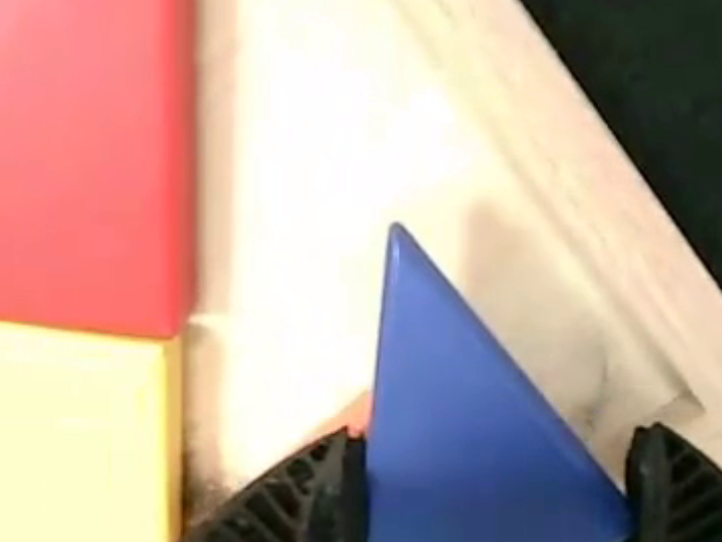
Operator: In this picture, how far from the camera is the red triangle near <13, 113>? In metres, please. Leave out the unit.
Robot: 0.119
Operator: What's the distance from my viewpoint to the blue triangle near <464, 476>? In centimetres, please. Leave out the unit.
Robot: 12.4
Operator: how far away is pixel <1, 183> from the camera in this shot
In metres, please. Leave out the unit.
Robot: 0.122
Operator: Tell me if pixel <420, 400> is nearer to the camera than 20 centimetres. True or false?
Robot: true
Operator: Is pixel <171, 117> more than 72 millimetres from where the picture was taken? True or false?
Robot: true
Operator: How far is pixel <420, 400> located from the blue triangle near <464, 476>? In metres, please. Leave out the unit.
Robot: 0.013
